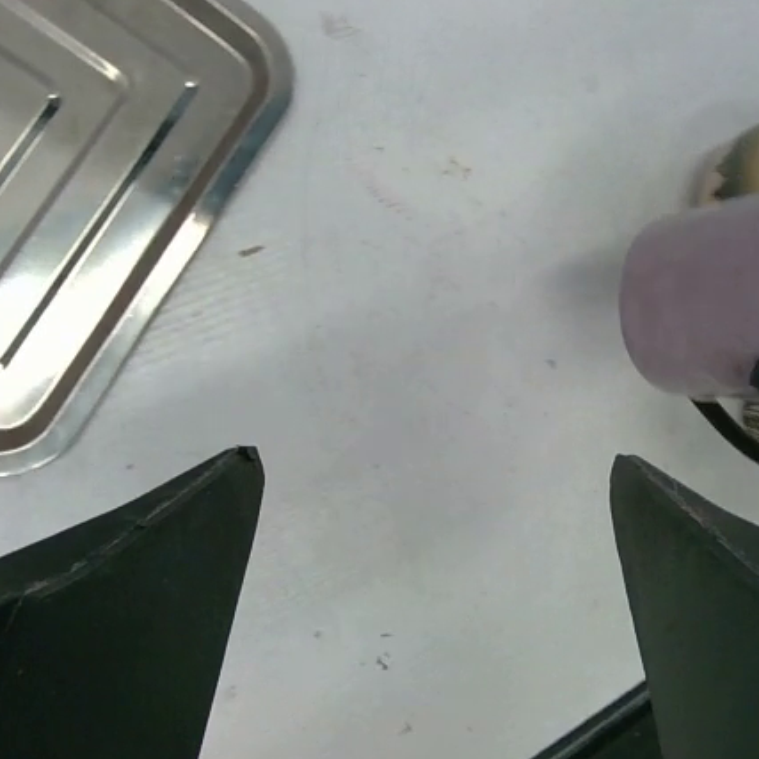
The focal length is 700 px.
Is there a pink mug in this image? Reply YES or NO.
YES.
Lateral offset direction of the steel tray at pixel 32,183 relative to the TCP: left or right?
Left.
